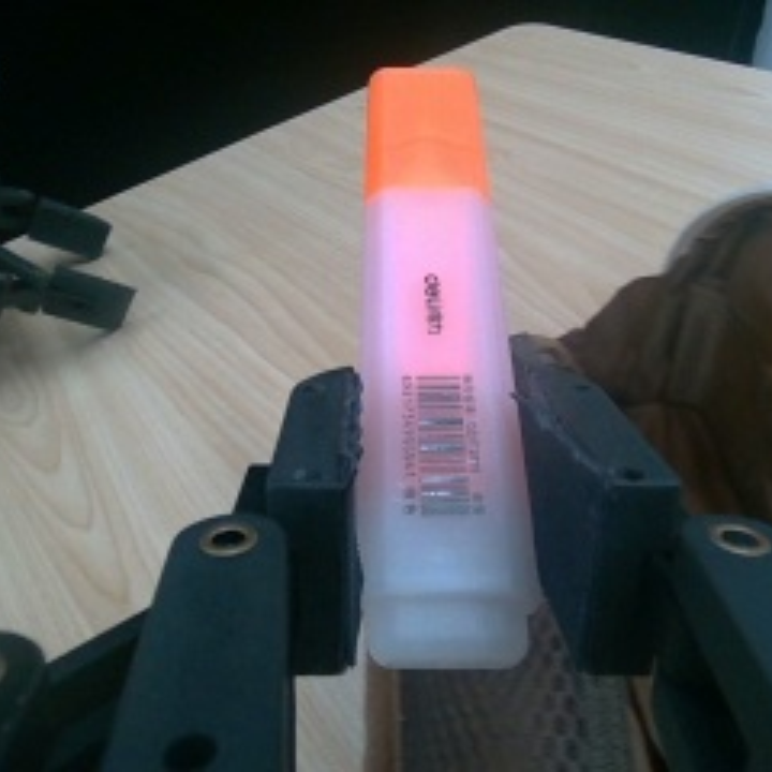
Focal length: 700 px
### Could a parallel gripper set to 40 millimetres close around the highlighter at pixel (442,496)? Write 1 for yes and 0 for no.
1

